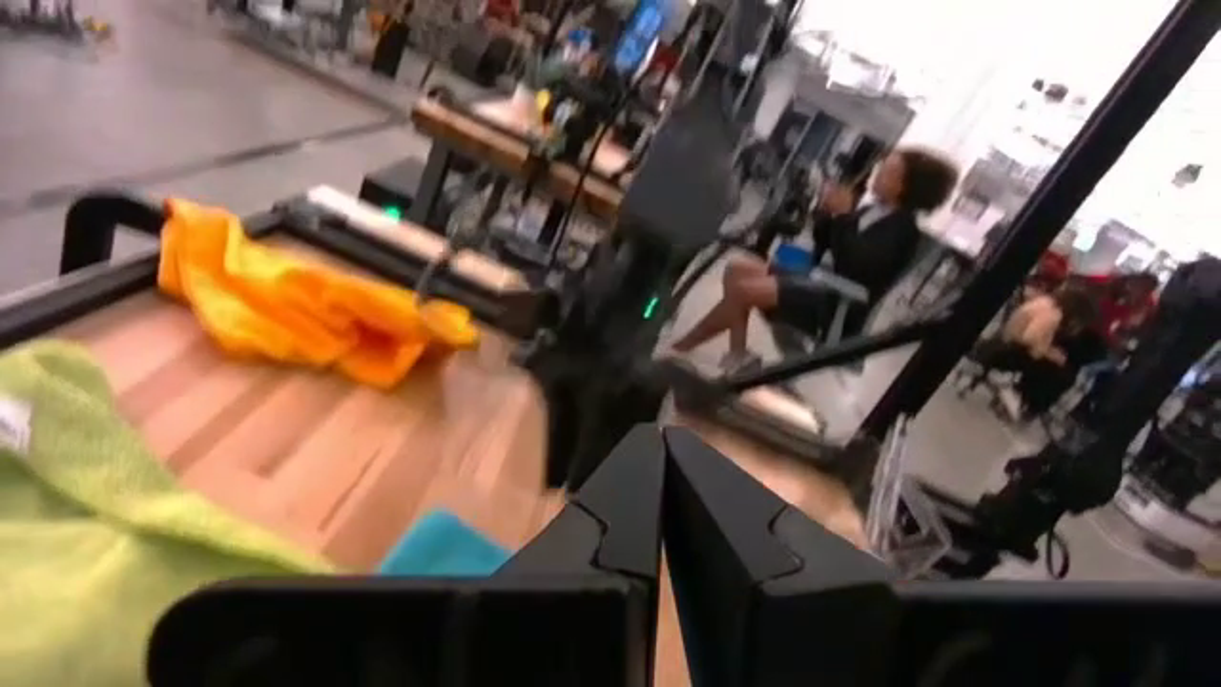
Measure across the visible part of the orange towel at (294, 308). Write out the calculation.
Physical span ≈ 22.0 cm
Edges: (161, 255), (419, 359)
Span in pixels = √((419 - 161)² + (359 - 255)²) = 278 px
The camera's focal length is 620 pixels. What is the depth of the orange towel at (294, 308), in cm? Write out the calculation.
Distance from the camera = focal length × physical span / span in pixels = 620 × 22.0 / 278 = 49.1 cm
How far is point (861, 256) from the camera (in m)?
2.31
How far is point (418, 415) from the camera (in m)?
0.51
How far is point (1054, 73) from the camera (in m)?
4.08
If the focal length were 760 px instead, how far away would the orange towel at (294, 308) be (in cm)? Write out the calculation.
Distance from the camera = focal length × physical span / span in pixels = 760 × 22.0 / 278 = 60.1 cm
